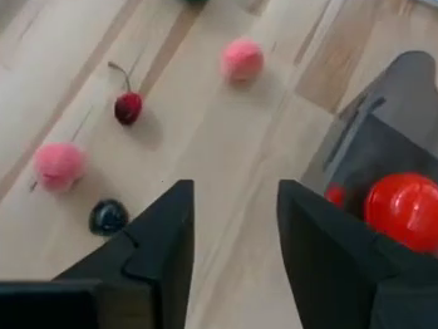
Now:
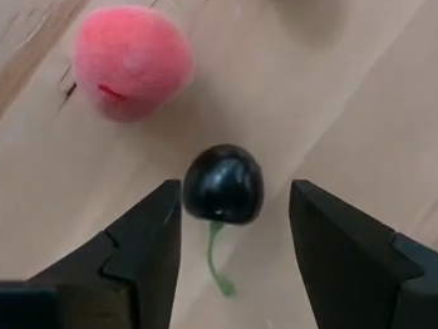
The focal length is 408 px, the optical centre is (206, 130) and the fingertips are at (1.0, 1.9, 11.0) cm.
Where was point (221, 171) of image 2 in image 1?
[104, 210]
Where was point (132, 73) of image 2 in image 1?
[57, 166]
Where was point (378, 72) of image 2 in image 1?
[184, 156]
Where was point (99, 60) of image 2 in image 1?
[42, 164]
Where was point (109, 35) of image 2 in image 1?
[46, 153]
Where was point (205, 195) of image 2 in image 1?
[97, 221]
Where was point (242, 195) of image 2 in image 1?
[115, 218]
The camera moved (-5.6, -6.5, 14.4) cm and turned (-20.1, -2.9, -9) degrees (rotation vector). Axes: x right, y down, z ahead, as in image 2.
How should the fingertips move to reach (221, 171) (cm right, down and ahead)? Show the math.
Match in image 1: (104, 210)
Lens distortion: small
With the camera's turn undone = (104, 210) rotated by (20.1, 2.9, 9) degrees = (126, 51)
Shift in y = 51 - 171 = -120 px
Pixels from centre = 51 - 130 = -79 px
Depth = (focal length · move down - pixels from centre · move ahead) / shift = (408 · (-6.5) - (-79) · 14.4) / (-120) = (-2652 - (-1137.6)) / (-120) = -1514.4 / (-120) = 12.6 cm
Right of the camera = (x - centre x) · depth / focal length = (221 - 206) · 12.6 / 408 = 0.5 cm
Down from the camera = (y - centre y) · depth / focal length = (171 - 130) · 12.6 / 408 = 1.3 cm
From the fingertips = (right, down, depth) - fingertips = (0.5, 1.3, 12.6) - (1.0, 1.9, 11.0) = (-0.5, -0.6, 1.6) cm
Would closing now pinch that exact spot? no
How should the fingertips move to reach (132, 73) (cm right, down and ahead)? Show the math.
Match in image 1: (57, 166)
Lens distortion: small
With the camera's turn undone = (57, 166) rotated by (20.1, 2.9, 9) degrees = (82, -2)
Shift in y = -2 - 73 = -75 px
Pixels from centre = -2 - 130 = -132 px
Depth = (focal length · move down - pixels from centre · move ahead) / shift = (408 · (-6.5) - (-132) · 14.4) / (-75) = (-2652 - (-1900.8)) / (-75) = -751.2 / (-75) = 10.0 cm
Right of the camera = (x - centre x) · depth / focal length = (132 - 206) · 10.0 / 408 = -1.8 cm
Down from the camera = (y - centre y) · depth / focal length = (73 - 130) · 10.0 / 408 = -1.4 cm
From the fingertips = (right, down, depth) - fingertips = (-1.8, -1.4, 10.0) - (1.0, 1.9, 11.0) = (-2.8, -3.3, -1.0) cm
Would closing now pinch that exact spot? no
